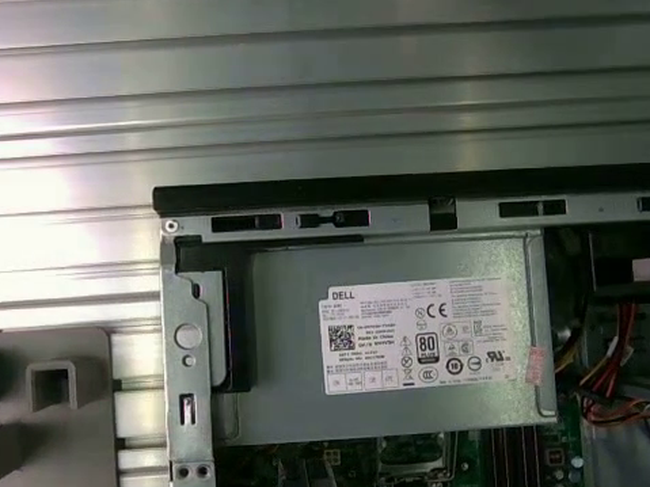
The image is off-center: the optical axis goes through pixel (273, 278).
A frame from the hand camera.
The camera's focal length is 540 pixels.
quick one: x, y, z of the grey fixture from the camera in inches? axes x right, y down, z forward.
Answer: (-6.7, 4.7, 13.1)
